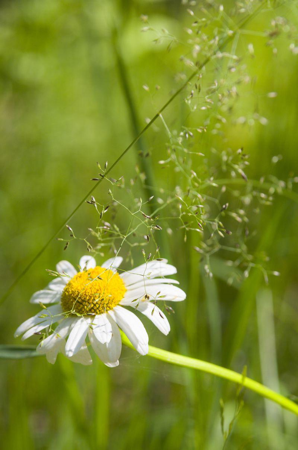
Question: I'd like the distance from the camera to the white daisy flower. No need to be exact.
Answer: approximately 14 cm

Question: At what distance from the camera does the daisy petal at column 154, row 293 appear? No need to be exact.
Answer: approximately 14 cm

Question: Depth estimate for the yellow disc floret, please. No need to be exact.
Answer: approximately 14 cm

Question: Tell me how far into the scene the point at column 75, row 292 sits, measured from the camera. No need to be exact.
Answer: approximately 14 cm

